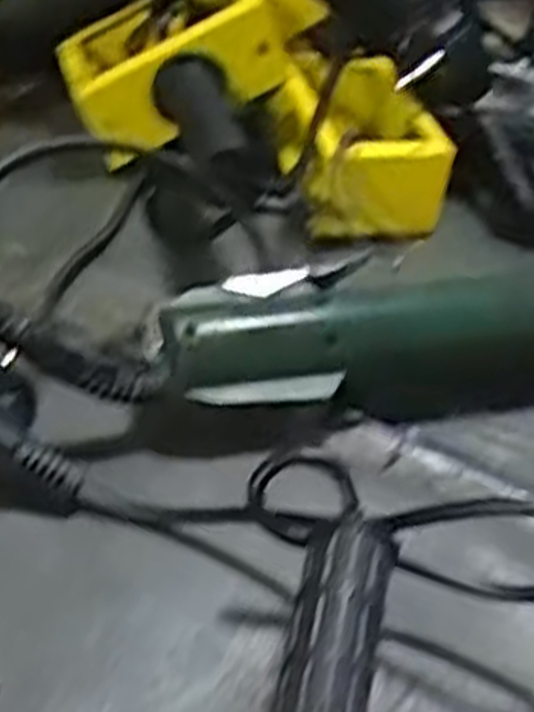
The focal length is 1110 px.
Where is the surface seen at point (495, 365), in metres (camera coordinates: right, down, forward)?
(0.091, 0.005, 0.446)

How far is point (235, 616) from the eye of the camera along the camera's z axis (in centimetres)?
35.4

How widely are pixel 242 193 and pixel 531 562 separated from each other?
0.186m

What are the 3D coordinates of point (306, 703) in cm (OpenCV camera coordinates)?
(1.1, 9.2, 28.5)

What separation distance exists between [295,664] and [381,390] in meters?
0.159

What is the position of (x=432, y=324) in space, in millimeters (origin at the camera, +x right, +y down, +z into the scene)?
(64, -11, 435)

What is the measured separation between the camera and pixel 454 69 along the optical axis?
548 mm

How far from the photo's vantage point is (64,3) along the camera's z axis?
0.581 metres

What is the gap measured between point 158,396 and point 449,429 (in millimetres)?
117

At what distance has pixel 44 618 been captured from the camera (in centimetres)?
34.7

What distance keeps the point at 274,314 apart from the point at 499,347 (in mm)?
93

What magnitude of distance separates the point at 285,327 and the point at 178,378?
0.046 m

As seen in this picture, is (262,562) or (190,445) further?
(190,445)

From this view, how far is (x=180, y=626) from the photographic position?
0.349 metres

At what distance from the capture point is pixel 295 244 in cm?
48.3

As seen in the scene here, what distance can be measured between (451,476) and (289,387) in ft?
0.225

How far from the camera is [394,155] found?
51.5 cm

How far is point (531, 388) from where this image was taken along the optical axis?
1.495 feet

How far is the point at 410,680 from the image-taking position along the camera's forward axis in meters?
0.342
